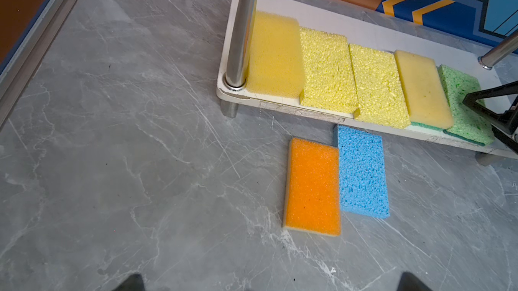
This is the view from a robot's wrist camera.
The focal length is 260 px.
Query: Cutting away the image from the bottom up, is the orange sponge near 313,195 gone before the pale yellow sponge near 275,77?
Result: yes
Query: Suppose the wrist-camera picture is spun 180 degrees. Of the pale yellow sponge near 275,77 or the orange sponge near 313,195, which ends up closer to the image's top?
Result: the orange sponge
